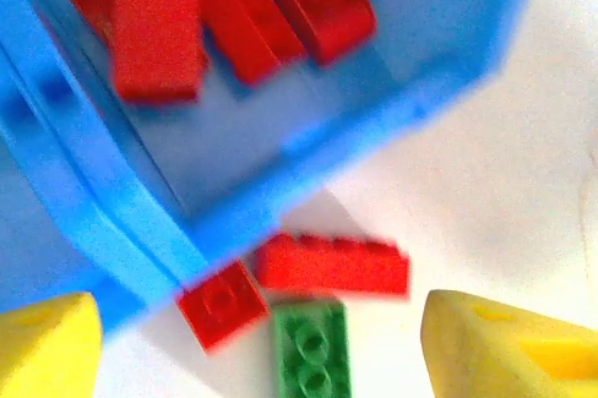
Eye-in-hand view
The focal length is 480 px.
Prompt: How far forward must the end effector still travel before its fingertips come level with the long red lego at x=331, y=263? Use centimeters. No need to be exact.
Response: About 9 cm

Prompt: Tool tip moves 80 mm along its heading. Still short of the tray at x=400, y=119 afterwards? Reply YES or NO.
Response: YES

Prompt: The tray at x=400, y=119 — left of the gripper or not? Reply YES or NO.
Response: NO

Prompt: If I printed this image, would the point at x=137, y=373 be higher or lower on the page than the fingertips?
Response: Lower

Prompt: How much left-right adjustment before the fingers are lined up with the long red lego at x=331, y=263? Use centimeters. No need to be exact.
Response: Right 3 cm

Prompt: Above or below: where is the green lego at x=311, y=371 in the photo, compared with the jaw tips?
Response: Below

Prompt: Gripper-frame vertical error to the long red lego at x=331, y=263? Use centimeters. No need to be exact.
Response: Down 6 cm

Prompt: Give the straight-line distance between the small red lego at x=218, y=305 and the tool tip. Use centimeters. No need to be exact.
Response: About 12 cm

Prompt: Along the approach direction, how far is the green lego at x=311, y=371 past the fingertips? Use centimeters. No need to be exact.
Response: About 7 cm

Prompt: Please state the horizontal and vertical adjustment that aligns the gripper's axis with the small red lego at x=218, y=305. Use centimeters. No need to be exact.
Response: Left 2 cm and down 8 cm

